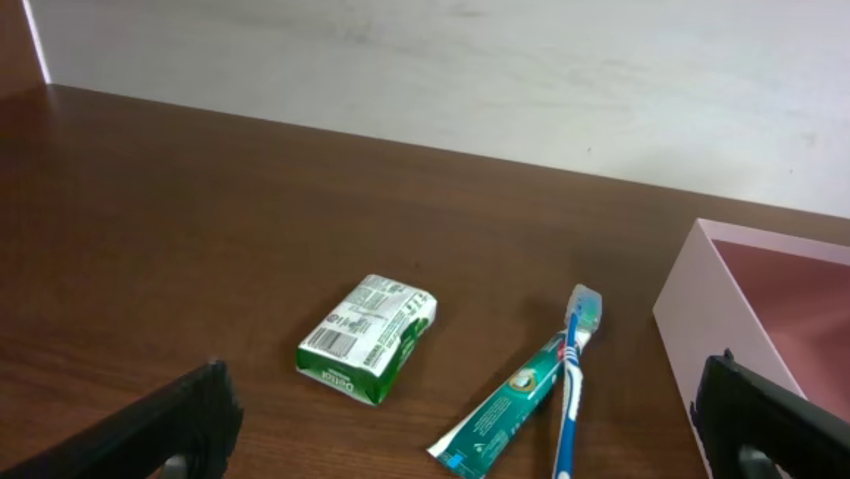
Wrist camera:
Prompt: Is the toothbrush at (585, 307) lost if only the left half of the frame is kept?
Response: yes

Prompt: To push the toothbrush at (585, 307) away from the gripper, which side of it should your hand go on, right or left, as seen from the camera?
Response: left

